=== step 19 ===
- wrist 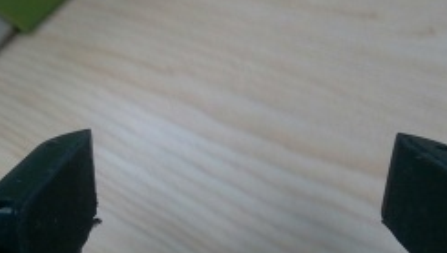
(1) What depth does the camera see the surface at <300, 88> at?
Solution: 21.2 centimetres, roughly.
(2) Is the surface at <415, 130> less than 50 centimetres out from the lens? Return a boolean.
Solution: true
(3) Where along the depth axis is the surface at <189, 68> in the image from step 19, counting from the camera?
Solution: Its depth is about 22.1 centimetres.
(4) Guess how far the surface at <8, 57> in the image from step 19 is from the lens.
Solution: I'd say 22.5 centimetres.
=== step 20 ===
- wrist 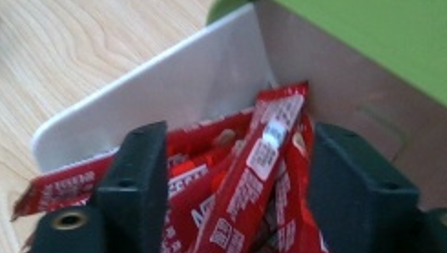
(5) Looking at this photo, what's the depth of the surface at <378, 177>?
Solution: Maybe 7.7 centimetres.
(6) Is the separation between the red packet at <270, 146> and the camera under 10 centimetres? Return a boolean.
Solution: false
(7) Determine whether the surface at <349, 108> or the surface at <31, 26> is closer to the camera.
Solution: The surface at <349, 108> is closest.
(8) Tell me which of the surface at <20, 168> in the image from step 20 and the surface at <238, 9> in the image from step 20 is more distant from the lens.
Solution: The surface at <20, 168> in the image from step 20 is further.
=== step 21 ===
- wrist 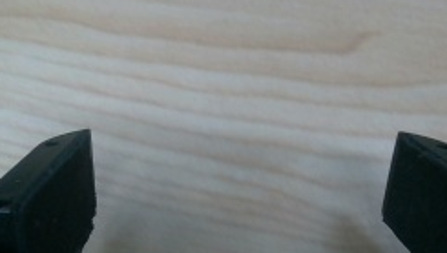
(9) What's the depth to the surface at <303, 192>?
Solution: Roughly 11.8 centimetres from the viewpoint.
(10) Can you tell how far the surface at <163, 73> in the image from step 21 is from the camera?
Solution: It's 14.0 centimetres away.
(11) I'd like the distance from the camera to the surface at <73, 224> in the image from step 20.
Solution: About 6.7 centimetres from the camera.
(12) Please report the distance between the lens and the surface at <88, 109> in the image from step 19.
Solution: It's 20.3 centimetres away.
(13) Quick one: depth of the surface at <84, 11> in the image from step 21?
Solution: Looks like 15.6 centimetres.
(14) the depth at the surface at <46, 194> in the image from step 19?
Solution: I'd say 7.1 centimetres.
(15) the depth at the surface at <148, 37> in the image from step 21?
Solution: Around 14.9 centimetres.
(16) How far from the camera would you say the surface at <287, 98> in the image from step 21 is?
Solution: It's roughly 13.6 centimetres from the lens.
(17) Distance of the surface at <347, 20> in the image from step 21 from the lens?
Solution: 15.7 centimetres or so.
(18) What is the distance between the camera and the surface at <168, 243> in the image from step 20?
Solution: It's about 13.7 centimetres away.
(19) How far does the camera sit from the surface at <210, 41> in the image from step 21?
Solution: 14.9 centimetres from the camera.
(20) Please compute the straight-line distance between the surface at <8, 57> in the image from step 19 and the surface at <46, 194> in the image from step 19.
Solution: I'd say 18.7 centimetres.
